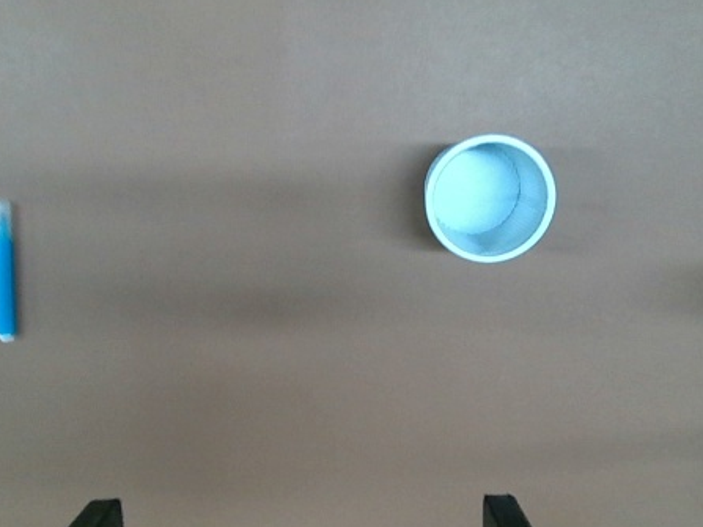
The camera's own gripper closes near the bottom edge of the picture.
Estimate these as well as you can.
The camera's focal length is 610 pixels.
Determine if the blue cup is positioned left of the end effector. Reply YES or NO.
NO.
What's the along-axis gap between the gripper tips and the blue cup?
14.3 inches in the pointing direction.
